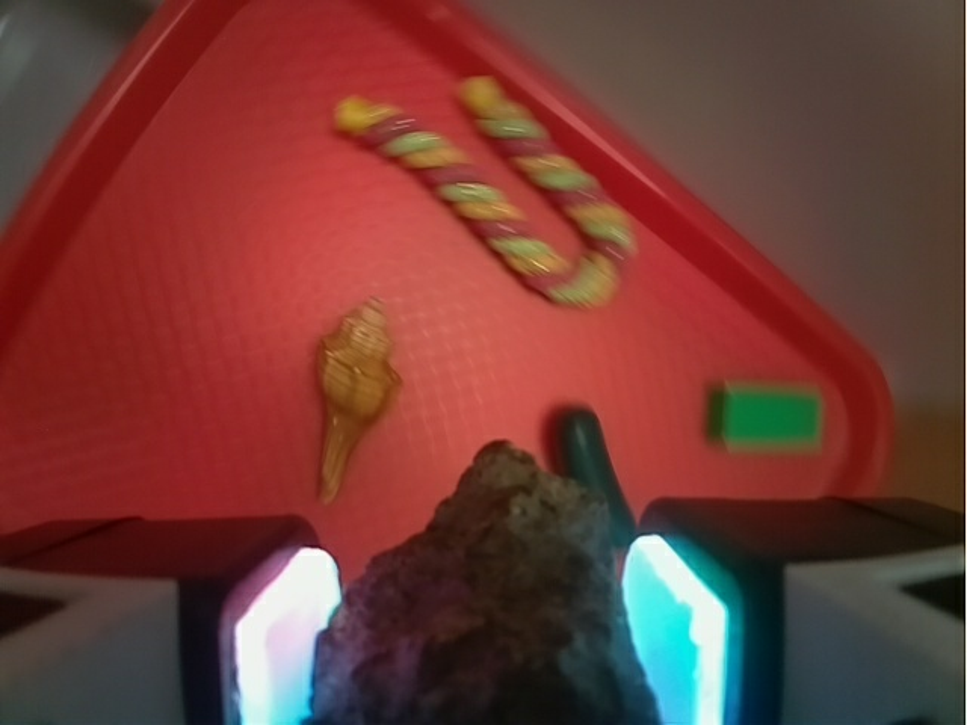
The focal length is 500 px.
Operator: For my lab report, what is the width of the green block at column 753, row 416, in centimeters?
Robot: Around 3.4 centimeters, I'd say.
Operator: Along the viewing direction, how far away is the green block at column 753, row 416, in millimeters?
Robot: About 248 millimeters from the camera.
